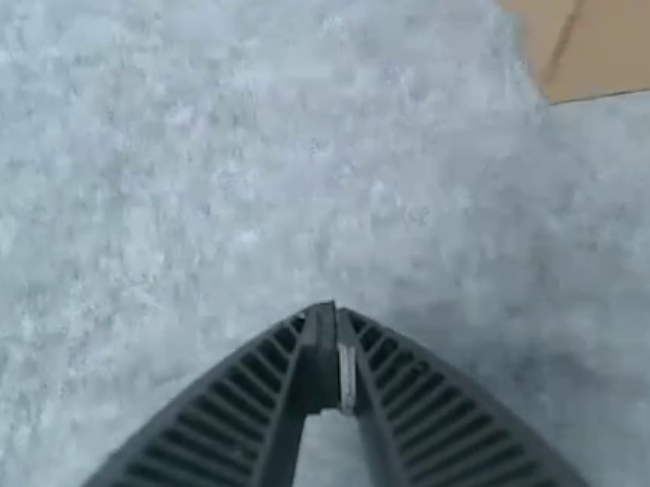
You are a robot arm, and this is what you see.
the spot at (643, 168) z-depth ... 16.1 centimeters
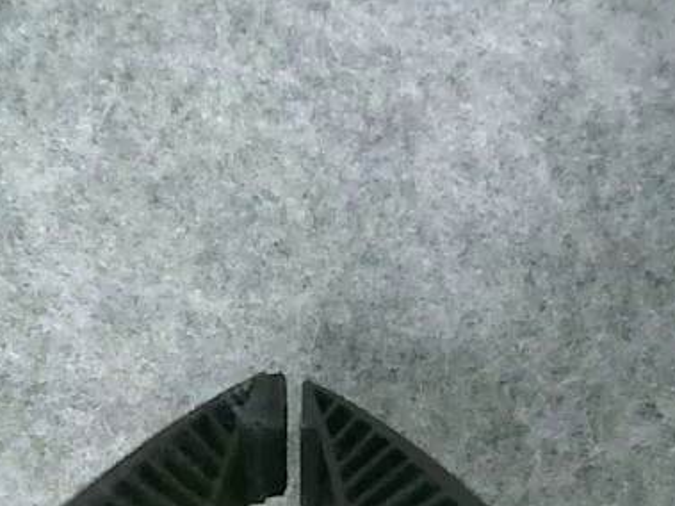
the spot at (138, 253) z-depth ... 14.2 centimeters
